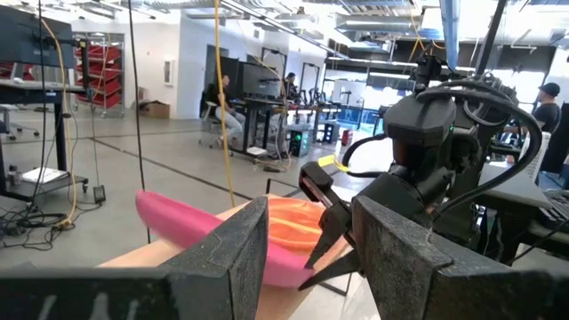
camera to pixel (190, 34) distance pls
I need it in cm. 604 cm
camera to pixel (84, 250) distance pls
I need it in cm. 192 cm
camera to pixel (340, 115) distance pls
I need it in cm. 548 cm
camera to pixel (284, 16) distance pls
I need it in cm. 545 cm
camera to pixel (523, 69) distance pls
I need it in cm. 457 cm
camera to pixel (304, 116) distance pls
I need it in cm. 558 cm
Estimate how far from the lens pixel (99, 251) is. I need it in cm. 194 cm
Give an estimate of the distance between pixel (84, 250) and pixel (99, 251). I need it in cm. 9 cm
